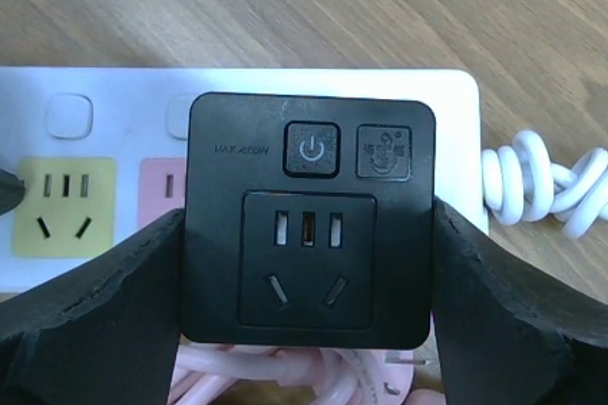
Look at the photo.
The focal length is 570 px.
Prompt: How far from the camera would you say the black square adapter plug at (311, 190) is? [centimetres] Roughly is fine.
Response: 13 cm

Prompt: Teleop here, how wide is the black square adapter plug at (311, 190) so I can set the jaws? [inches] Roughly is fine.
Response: 2 in

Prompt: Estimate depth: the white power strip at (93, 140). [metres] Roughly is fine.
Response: 0.20 m

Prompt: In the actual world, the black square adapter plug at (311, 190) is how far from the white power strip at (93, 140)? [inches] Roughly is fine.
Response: 4 in

